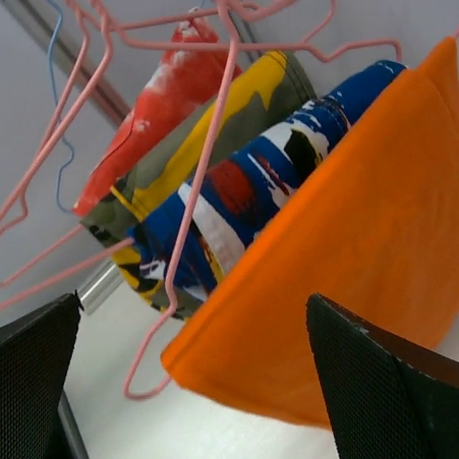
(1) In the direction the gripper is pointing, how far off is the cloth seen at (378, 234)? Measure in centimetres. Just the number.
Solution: 9.1
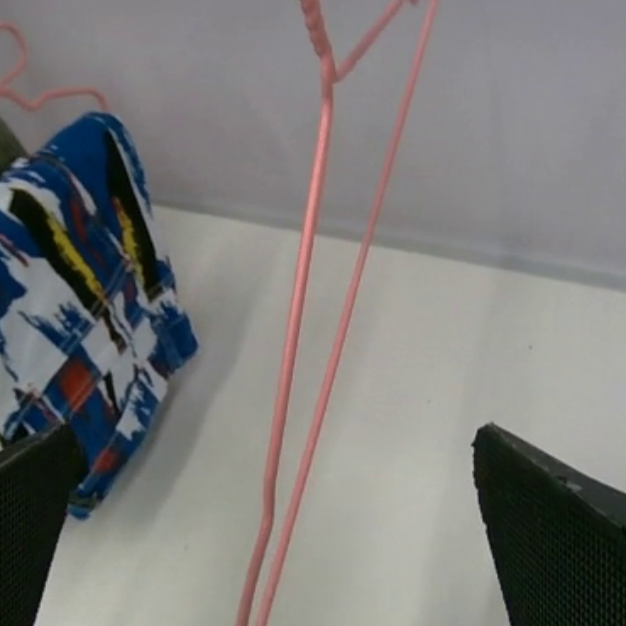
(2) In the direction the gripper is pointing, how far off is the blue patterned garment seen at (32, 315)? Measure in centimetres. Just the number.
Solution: 20.5
